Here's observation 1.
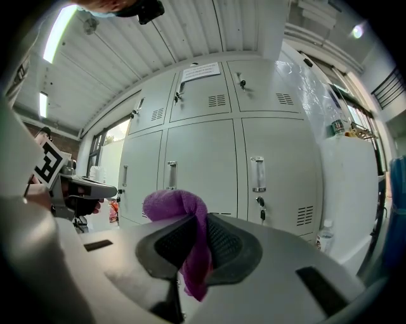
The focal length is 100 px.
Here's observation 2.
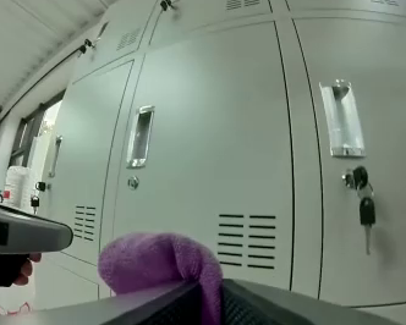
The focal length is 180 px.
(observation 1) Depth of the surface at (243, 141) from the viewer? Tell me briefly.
Maybe 11.1 in.
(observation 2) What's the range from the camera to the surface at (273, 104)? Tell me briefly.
Approximately 8.5 in.
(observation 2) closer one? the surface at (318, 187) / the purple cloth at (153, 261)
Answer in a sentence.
The closer one is the purple cloth at (153, 261).
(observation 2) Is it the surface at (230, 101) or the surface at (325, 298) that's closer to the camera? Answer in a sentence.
The surface at (325, 298) is nearer the lens.
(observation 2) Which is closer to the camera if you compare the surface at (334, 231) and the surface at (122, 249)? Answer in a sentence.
The surface at (122, 249) is the nearer one.
